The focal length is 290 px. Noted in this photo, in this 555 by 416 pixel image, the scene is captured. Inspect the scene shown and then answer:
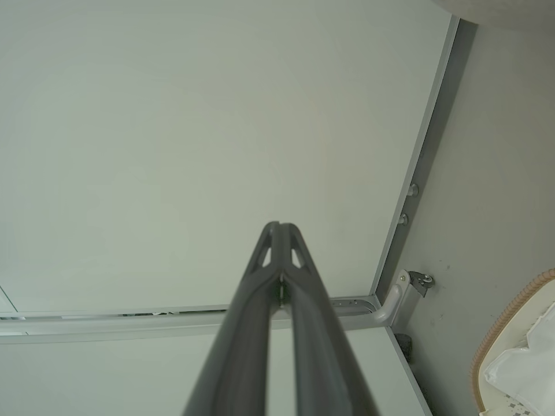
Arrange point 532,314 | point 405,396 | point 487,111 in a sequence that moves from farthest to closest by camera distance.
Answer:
point 405,396 → point 487,111 → point 532,314

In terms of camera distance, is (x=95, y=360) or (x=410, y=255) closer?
(x=95, y=360)

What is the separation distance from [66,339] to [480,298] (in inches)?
41.38

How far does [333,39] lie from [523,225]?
0.494 meters

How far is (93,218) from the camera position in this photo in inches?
27.56

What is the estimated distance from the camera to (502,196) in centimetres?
54.5

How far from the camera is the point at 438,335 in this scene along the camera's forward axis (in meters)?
0.738

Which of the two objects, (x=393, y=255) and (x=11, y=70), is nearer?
(x=11, y=70)

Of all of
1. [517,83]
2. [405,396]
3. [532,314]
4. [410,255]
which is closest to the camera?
[532,314]

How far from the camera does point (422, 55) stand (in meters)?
0.587

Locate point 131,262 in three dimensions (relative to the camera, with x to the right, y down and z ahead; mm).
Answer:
(-412, 153, 787)

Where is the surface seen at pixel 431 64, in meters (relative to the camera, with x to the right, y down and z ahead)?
(0.329, -0.306, 0.599)

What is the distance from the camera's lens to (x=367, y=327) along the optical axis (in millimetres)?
840

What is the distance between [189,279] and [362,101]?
67.5cm

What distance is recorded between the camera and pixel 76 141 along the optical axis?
0.593 metres

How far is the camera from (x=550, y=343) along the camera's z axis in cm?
37.4

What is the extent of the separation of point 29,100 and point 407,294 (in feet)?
3.540

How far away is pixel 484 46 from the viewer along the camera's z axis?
57.0cm

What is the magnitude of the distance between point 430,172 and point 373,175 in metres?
0.165

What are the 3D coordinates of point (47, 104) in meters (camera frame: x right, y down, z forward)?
(-0.467, -0.210, 0.548)

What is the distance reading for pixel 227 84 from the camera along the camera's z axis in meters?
0.581

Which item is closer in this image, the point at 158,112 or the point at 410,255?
the point at 158,112

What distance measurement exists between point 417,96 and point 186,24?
1.660ft
